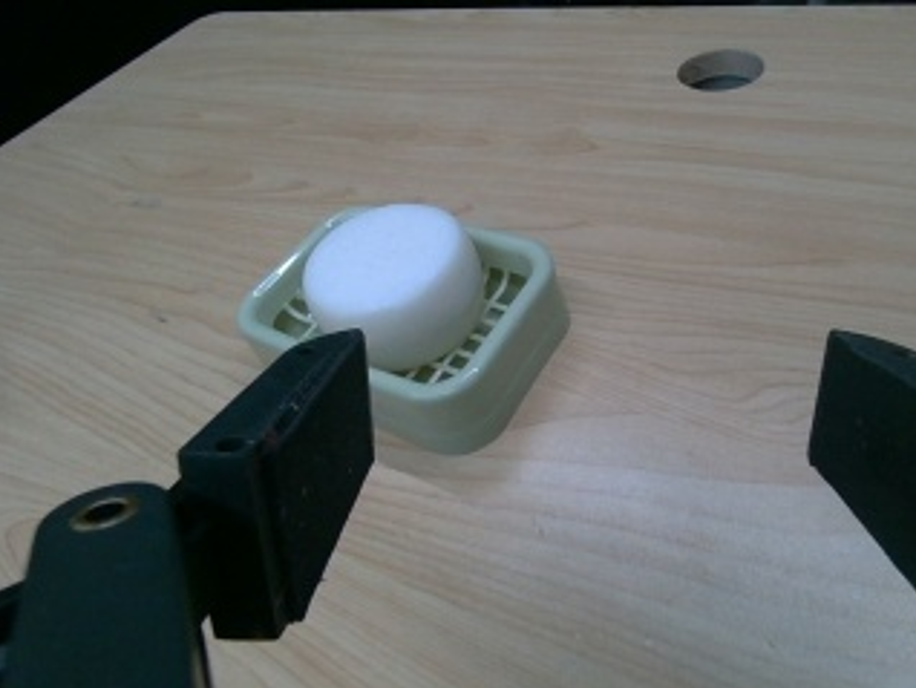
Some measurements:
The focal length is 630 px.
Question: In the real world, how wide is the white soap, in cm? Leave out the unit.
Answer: 6.3

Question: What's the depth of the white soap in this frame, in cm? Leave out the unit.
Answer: 21.9

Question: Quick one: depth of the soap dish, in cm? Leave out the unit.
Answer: 21.5

